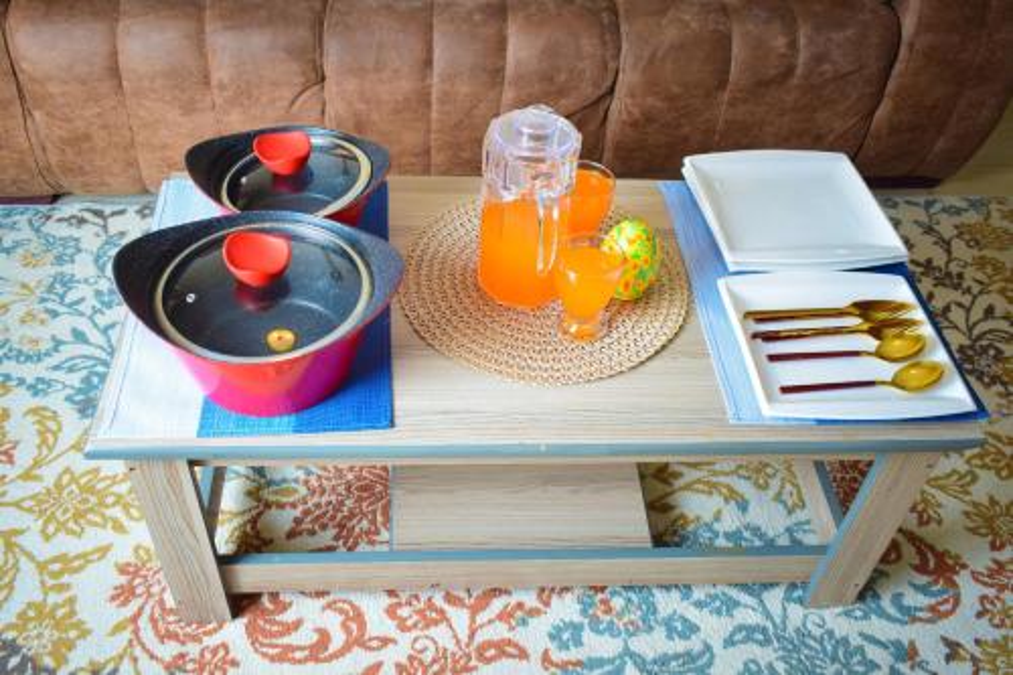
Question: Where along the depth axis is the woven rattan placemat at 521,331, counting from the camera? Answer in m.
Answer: about 1.6 m

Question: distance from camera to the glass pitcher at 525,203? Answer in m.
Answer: about 1.6 m

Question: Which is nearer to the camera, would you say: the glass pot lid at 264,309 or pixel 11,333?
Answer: the glass pot lid at 264,309

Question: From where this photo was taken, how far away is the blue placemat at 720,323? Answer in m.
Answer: about 1.6 m

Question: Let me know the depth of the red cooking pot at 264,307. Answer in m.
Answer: about 1.5 m

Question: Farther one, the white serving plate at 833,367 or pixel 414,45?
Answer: pixel 414,45

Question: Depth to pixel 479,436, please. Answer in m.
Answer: about 1.5 m

